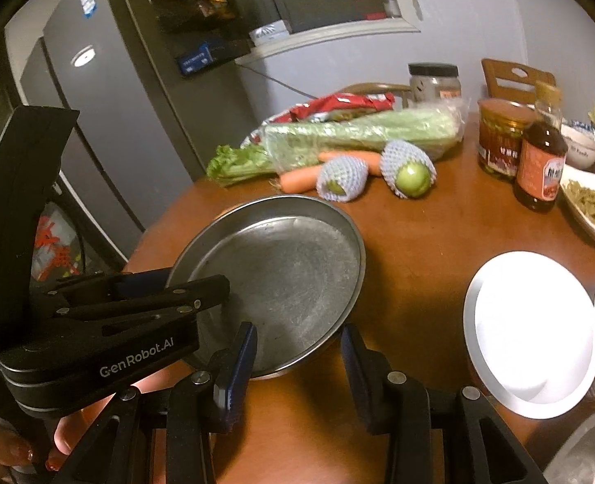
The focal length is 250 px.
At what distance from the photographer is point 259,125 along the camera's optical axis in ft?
4.230

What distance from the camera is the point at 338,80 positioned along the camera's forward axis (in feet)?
3.485

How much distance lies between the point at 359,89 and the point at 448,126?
3.132 feet

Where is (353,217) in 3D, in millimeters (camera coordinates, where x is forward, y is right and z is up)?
(279, 62, 28)

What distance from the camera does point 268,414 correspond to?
14.8 cm

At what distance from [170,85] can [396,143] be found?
0.808m

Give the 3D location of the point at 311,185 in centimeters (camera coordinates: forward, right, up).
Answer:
(33.2, 1.9, 7.6)

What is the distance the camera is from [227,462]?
0.406ft

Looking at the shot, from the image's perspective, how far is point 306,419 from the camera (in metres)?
0.139

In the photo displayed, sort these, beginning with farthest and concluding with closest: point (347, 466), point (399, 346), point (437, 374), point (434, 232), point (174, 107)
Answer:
point (174, 107) > point (434, 232) > point (399, 346) > point (437, 374) > point (347, 466)

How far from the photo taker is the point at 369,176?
33.0cm

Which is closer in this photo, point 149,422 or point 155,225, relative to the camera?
point 149,422

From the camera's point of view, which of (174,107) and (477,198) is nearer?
(477,198)

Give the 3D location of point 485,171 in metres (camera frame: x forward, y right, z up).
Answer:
(0.276, 0.263, 0.107)

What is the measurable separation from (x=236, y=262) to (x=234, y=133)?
1053mm

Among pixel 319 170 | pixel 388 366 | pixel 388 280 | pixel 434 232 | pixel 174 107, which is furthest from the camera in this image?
pixel 174 107

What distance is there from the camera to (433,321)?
165mm

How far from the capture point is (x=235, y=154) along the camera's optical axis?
38.4 cm

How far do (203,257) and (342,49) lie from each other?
1.229m

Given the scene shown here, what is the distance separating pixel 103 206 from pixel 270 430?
1397mm

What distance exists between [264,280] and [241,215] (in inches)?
2.35

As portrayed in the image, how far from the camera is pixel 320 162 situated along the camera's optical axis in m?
0.345

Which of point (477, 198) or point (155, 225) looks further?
point (155, 225)
